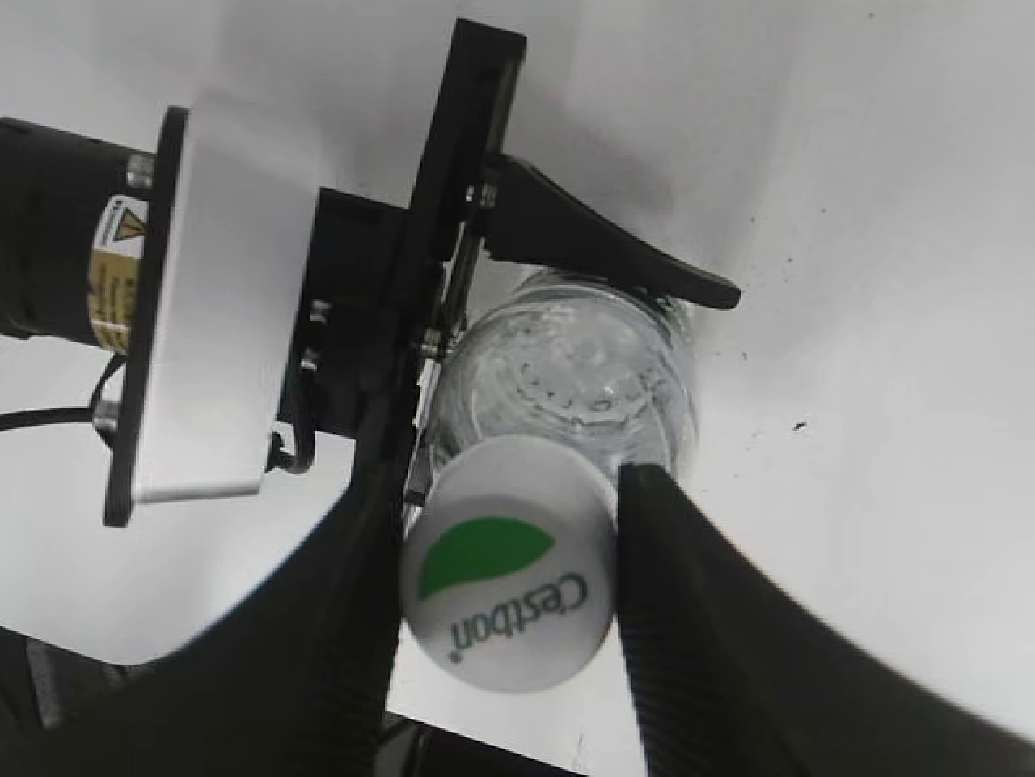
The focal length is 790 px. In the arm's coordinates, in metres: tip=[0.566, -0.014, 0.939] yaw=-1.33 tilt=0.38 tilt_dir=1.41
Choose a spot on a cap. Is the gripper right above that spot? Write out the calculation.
Cap: at (511, 593)
Where the gripper would land: (514, 525)
Offset right in the image ≈ 0.008 m
Offset up in the image ≈ 0.002 m
Image right, in the arm's axes = (cos(yaw), sin(yaw)) = (cos(-1.33), sin(-1.33)) = (0.238, -0.971)
Image up, in the arm's axes = (-sin(yaw), cos(yaw)) = (0.971, 0.238)
Move = offset right × image right + offset up × image up = 0.008 × (0.238, -0.971) + 0.002 × (0.971, 0.238) = (0.004, -0.007) m
Goal = tip + move = (0.566, -0.014) + (0.004, -0.007) = (0.570, -0.021) m
Distance to move = √(0.004² + (-0.007)²) = 0.008 m
Lined up (within 0.02 m)? 0.008 < 0.02, so yes
